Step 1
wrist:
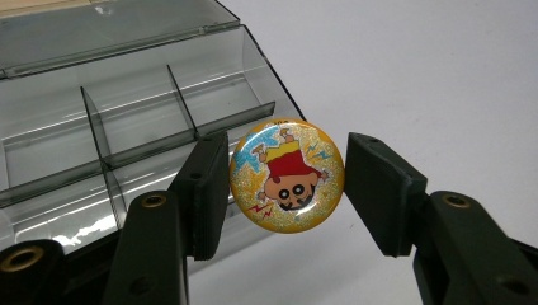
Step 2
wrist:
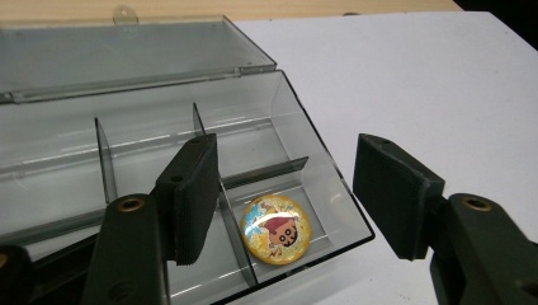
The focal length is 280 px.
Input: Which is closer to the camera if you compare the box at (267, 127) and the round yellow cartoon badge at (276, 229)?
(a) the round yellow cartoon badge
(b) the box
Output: (a) the round yellow cartoon badge
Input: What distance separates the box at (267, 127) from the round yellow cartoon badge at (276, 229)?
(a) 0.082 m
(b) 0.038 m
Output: (a) 0.082 m
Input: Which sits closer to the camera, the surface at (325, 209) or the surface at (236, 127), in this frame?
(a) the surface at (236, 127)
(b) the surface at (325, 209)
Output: (b) the surface at (325, 209)
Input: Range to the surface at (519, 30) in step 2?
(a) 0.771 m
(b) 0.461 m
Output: (b) 0.461 m
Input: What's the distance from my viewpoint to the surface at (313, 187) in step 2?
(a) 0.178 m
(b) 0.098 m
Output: (a) 0.178 m
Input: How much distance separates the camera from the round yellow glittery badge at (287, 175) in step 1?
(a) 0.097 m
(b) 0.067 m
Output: (a) 0.097 m
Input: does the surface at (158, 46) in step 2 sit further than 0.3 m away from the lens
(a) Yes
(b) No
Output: (b) No
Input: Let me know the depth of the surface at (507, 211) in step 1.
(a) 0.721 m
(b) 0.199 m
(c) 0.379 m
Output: (b) 0.199 m
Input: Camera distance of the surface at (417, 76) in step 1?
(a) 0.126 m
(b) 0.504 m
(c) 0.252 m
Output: (c) 0.252 m
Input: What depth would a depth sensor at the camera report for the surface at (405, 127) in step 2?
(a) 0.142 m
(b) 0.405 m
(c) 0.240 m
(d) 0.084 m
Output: (c) 0.240 m
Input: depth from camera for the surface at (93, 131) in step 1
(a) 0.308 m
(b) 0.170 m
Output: (b) 0.170 m
